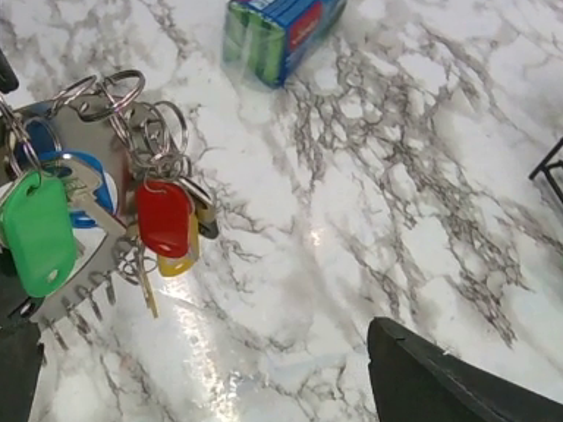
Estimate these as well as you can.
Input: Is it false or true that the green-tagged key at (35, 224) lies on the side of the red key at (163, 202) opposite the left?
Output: false
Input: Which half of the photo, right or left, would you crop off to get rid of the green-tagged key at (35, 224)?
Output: left
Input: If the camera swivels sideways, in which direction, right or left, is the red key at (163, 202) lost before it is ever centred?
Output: right
